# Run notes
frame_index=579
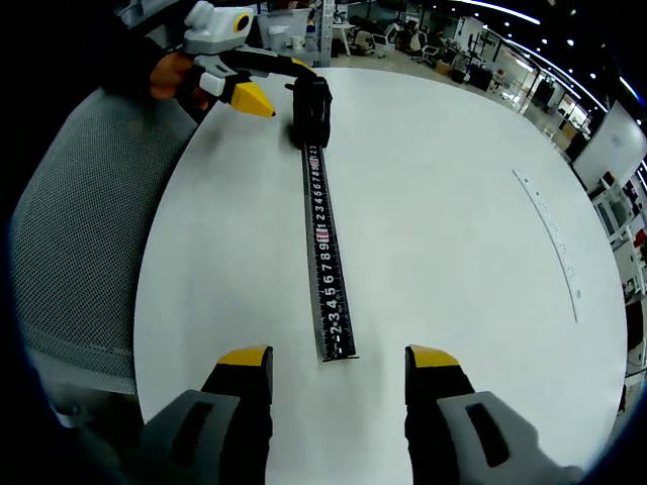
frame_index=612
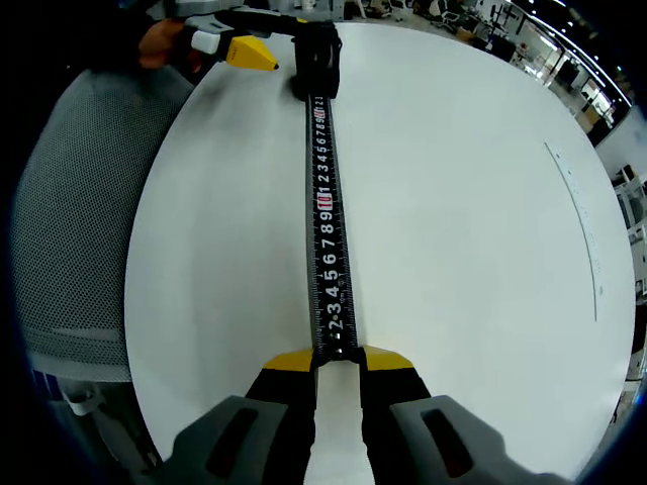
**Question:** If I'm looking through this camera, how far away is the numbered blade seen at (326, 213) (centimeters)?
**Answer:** The depth of the numbered blade seen at (326, 213) is 14.3cm.

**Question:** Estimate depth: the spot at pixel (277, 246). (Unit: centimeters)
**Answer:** The spot at pixel (277, 246) lies at roughly 14.6cm from the camera.

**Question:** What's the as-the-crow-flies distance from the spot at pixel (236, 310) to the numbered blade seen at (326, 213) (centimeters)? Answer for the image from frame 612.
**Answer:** The spot at pixel (236, 310) and the numbered blade seen at (326, 213) are 9.1cm apart.

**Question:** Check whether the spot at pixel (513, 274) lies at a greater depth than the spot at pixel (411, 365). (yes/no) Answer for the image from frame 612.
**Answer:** yes

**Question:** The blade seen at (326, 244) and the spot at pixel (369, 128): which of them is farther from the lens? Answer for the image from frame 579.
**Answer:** Ranking the blade seen at (326, 244) and the spot at pixel (369, 128) by depth, the farther comes out as the spot at pixel (369, 128).

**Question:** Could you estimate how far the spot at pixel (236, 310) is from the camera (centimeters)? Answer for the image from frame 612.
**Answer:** The picture puts the spot at pixel (236, 310) at a depth of 13.4cm.

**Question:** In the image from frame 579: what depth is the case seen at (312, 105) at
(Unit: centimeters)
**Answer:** From where the picture was taken, the case seen at (312, 105) is about 20.6cm away.

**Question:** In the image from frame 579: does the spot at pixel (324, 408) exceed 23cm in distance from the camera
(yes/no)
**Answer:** no

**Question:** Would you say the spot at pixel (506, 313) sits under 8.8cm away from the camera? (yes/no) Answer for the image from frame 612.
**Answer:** no

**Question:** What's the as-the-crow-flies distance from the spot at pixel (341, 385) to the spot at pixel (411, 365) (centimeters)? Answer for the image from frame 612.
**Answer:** The 3D distance between the spot at pixel (341, 385) and the spot at pixel (411, 365) comes to 6.0cm.

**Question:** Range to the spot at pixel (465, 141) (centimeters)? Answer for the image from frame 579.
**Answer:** The camera is separated from the spot at pixel (465, 141) by 29.6cm.

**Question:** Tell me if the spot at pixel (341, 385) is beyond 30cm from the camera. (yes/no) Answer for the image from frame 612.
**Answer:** no

